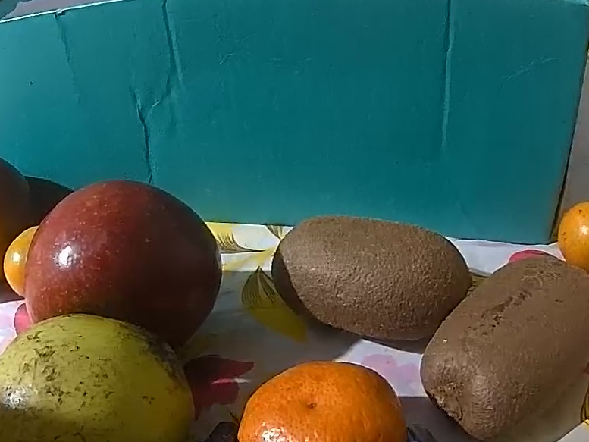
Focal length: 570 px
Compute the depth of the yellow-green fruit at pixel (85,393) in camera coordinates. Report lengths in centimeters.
12.2 cm.

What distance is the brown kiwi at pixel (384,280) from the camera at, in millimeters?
175 mm.

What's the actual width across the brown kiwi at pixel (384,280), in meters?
0.038 m.

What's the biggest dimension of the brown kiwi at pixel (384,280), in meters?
0.064 m.

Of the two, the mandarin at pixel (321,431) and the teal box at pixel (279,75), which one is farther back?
The teal box.

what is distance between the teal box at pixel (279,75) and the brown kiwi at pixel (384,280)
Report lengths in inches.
3.4 in.

